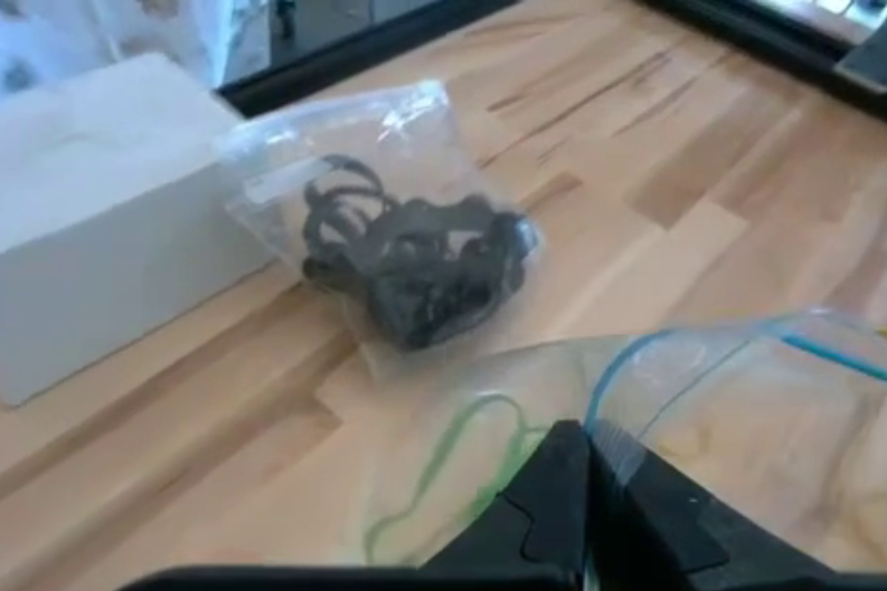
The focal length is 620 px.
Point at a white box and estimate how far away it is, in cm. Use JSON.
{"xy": [71, 236], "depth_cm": 25.7}
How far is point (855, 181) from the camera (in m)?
0.485
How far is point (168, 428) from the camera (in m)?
0.290
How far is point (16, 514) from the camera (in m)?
0.259
